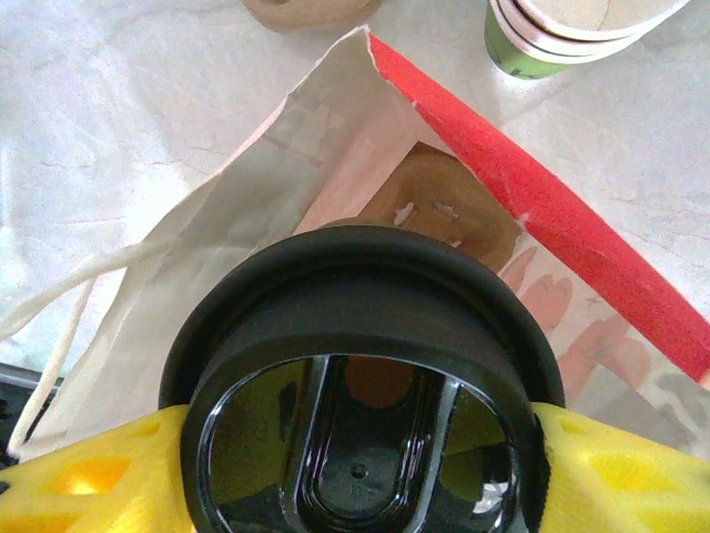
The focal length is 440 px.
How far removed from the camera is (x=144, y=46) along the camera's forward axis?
0.357 m

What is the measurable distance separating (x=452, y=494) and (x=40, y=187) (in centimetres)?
45.7

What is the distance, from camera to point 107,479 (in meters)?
0.063

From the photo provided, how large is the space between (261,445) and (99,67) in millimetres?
404

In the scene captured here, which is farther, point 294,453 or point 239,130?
point 239,130

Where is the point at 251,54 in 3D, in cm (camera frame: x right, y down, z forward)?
(-7.9, -17.0, 34.5)

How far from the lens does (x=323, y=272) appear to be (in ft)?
0.283

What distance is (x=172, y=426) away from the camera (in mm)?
81

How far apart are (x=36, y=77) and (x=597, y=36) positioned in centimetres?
43.3

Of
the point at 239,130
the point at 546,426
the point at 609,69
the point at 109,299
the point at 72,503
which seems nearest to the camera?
the point at 72,503

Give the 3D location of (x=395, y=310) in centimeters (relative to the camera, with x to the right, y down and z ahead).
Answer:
(0.8, 0.7, 7.4)

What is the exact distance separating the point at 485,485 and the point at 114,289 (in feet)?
1.337

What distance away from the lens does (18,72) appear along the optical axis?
0.380 m

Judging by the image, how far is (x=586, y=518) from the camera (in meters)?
0.065

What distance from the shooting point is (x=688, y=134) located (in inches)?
12.07

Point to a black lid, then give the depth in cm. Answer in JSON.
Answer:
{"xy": [366, 378], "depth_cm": 7.8}

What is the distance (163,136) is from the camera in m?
0.370

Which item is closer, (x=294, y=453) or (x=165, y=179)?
(x=294, y=453)

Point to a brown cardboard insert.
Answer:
[444,211]
